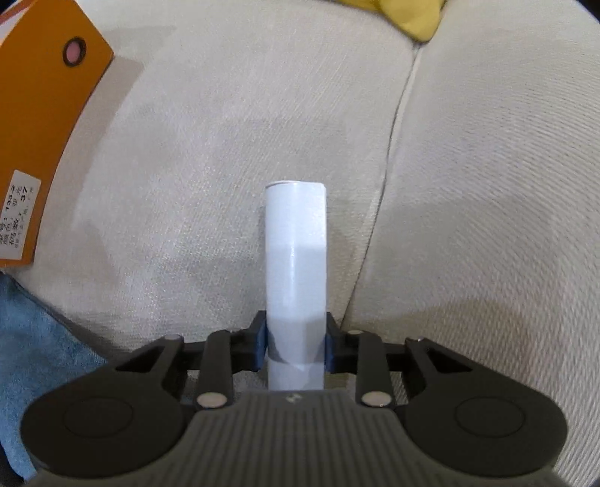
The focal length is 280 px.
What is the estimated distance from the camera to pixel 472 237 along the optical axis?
12.8 centimetres

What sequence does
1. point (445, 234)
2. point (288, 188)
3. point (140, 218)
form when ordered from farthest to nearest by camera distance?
point (140, 218) → point (445, 234) → point (288, 188)

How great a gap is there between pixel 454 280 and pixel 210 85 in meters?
0.236

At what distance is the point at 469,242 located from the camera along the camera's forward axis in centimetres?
12.9

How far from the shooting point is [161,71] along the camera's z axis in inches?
7.73

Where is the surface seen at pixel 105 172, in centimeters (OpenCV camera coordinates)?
(-15.5, -6.8, 18.1)

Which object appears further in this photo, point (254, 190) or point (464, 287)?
point (254, 190)

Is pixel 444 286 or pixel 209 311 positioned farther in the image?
pixel 209 311

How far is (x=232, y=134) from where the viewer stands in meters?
0.200

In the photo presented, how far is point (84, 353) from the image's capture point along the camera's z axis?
13.7 cm

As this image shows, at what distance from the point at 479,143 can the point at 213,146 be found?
188mm

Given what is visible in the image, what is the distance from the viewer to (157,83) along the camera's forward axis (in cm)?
19.5

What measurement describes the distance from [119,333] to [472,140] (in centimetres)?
28.0

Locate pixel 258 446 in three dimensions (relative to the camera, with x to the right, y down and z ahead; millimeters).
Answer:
(-7, 34, 42)

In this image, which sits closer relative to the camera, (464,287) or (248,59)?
(464,287)

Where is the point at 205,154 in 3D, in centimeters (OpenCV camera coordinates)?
(-6.9, -7.7, 19.6)

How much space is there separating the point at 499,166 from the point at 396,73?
0.598ft

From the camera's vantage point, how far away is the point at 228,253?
0.192 m

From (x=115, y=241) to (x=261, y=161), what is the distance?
12.7cm

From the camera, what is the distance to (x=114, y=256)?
0.582 ft

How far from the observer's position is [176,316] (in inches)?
7.13

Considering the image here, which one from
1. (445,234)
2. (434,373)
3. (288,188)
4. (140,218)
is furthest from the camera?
(140,218)

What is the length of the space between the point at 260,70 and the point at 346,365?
24.1 centimetres
